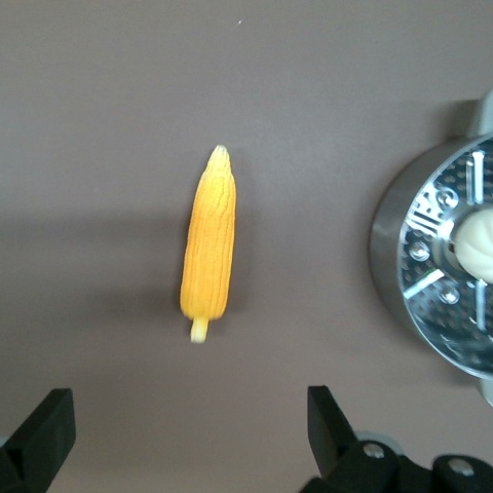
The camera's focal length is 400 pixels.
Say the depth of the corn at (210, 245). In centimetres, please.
40.0

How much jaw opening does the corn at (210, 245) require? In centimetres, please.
4.6

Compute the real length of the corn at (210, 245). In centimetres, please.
21.4

